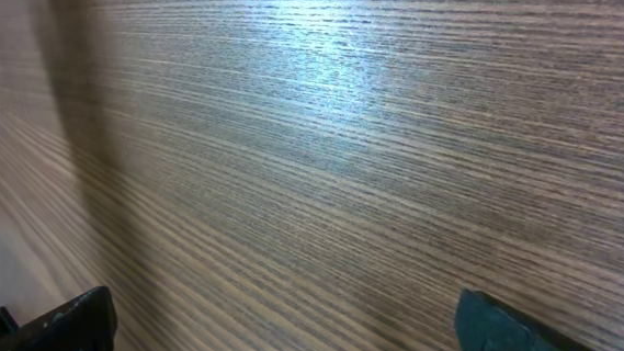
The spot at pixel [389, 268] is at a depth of 13.0 cm.
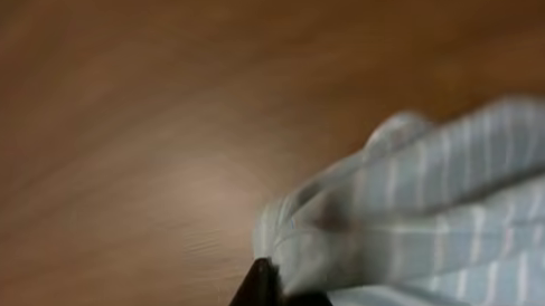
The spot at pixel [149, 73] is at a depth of 30.7 cm.
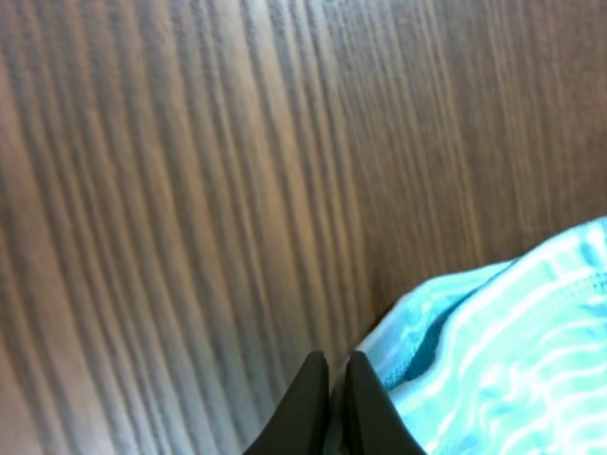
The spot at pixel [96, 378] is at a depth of 13.8 cm.
